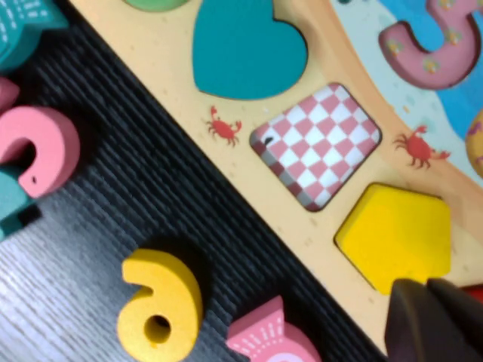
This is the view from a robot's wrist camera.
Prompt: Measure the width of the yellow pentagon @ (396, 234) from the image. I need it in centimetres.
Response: about 3.5 cm

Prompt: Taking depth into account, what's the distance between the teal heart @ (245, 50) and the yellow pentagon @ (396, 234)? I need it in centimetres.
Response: about 7.4 cm

